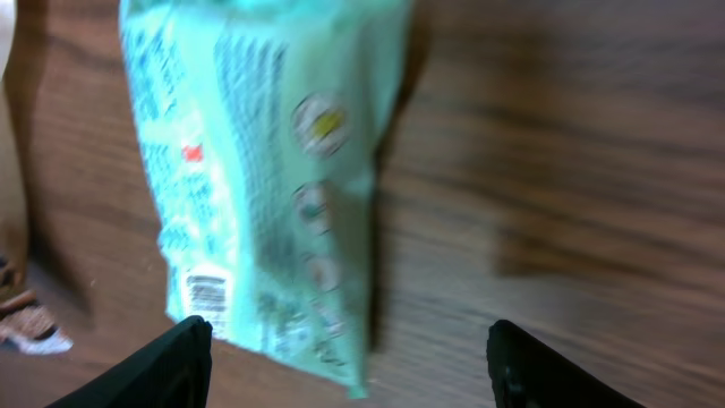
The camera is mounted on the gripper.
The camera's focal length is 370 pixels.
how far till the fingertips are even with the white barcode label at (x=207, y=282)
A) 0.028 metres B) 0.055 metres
A
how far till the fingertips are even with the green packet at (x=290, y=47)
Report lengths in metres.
0.019 metres.
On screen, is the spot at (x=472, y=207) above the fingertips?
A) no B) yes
B
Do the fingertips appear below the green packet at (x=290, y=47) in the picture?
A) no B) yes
B
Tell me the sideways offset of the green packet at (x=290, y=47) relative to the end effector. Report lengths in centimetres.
Left: 1.6 centimetres.
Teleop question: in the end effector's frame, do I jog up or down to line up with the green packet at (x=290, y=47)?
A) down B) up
B
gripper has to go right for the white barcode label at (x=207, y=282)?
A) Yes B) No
B
